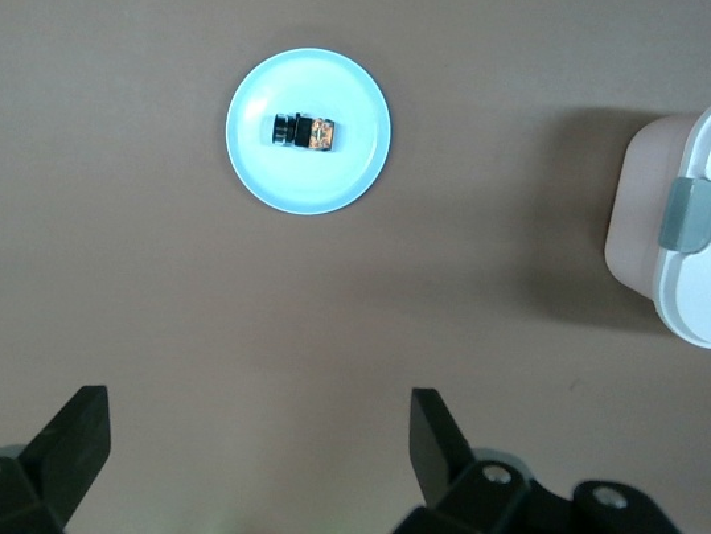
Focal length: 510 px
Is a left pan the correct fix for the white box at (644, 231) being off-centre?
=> no
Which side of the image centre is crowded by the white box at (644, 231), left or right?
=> right
